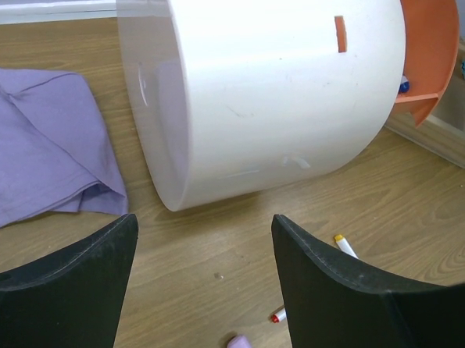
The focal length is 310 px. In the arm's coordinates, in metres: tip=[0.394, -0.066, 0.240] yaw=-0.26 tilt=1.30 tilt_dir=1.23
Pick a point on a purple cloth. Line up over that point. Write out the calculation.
Purple cloth: pixel (40, 155)
Where the gripper would land: (161, 276)
Offset right in the picture ≈ -0.138 m
Offset up in the picture ≈ 0.113 m
Picture right, in the arm's axes = (cos(yaw), sin(yaw)) = (cos(-0.26), sin(-0.26)) = (0.966, -0.257)
Picture up, in the arm's axes = (-sin(yaw), cos(yaw)) = (0.257, 0.966)
Move = offset right × picture right + offset up × picture up = -0.138 × (0.966, -0.257) + 0.113 × (0.257, 0.966) = (-0.104, 0.145) m
New position = tip + move = (0.394, -0.066) + (-0.104, 0.145) = (0.290, 0.079) m
Distance to move = √((-0.104)² + 0.145²) = 0.178 m
Already lined up (within 0.02 m)? 0.178 ≥ 0.02, so no
